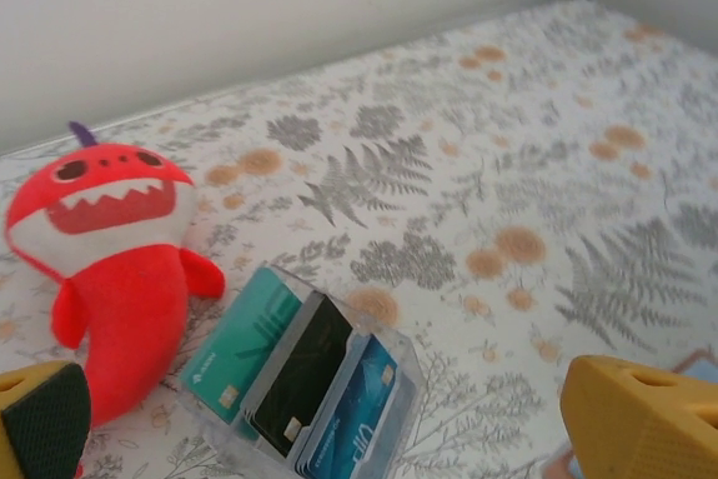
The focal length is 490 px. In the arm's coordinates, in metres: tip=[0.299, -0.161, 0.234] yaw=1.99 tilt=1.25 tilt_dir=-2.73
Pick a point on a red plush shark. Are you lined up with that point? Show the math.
Red plush shark: pixel (105, 250)
Spot straight below the gripper: below the image
Error right in the image ≈ -0.137 m
Error up in the image ≈ 0.160 m
Image right, in the arm's axes = (cos(yaw), sin(yaw)) = (cos(1.99), sin(1.99)) = (-0.407, 0.913)
Image up, in the arm's axes = (-sin(yaw), cos(yaw)) = (-0.913, -0.407)
Move = error right · image right + error up · image up = -0.137 · (-0.407, 0.913) + 0.160 · (-0.913, -0.407) = (-0.090, -0.190) m
Goal = tip + move = (0.299, -0.161) + (-0.090, -0.190) = (0.209, -0.351) m
Distance to move = √((-0.090)² + (-0.190)²) = 0.210 m
Lined up (within 0.02 m)? 0.210 ≥ 0.02, so no
